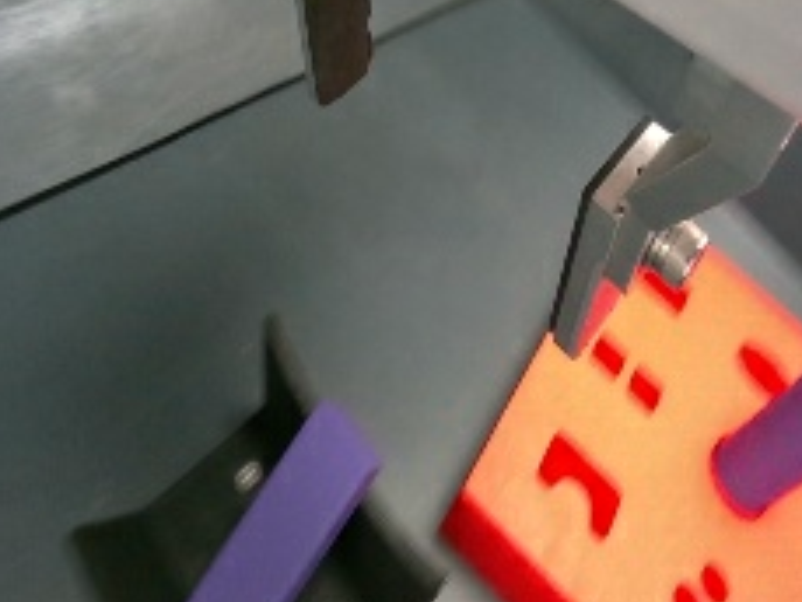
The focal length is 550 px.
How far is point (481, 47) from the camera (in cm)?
51.9
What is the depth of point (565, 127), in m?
0.494
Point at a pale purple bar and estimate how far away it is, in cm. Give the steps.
Position in the image: (327, 470)
Endpoints: (236, 532), (306, 579)
Apparent size = sqrt((306 - 236)**2 + (579 - 532)**2) = 84 px
Actual size ~ 3.4 cm
Depth = focal length * actual size / apparent size = 550 * 3.4 / 84 = 22.3 cm
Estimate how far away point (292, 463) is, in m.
0.233
